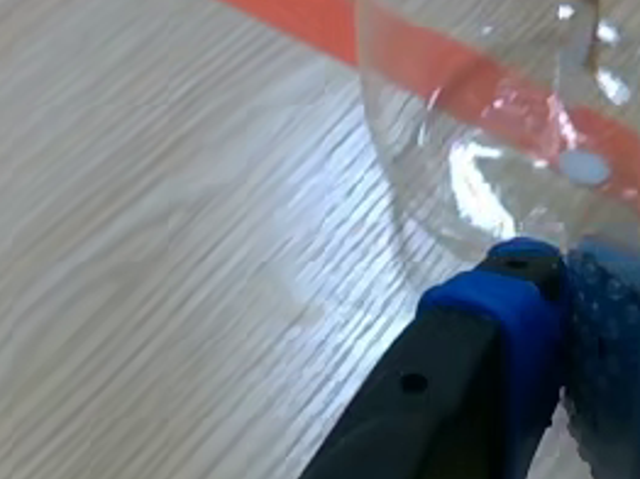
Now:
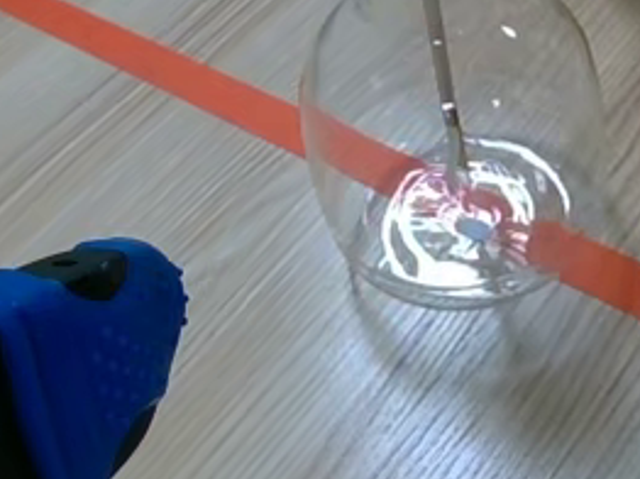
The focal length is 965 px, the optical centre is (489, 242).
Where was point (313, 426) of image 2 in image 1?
hidden
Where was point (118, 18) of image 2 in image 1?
out of view
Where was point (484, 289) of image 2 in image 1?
hidden
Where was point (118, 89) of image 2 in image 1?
out of view
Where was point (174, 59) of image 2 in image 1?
out of view
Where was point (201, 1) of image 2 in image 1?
out of view
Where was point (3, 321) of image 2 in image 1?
on the gripper
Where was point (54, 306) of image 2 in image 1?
on the gripper
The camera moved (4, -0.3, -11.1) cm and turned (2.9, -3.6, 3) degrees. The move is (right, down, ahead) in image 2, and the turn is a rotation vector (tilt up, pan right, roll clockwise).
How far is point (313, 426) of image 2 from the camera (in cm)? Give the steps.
In image 1: hidden, so can't triangulate
Estimated depth ≈ 29.8 cm
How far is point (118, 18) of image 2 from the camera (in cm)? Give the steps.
In image 1: out of view, so can't triangulate
Estimated depth ≈ 43.4 cm
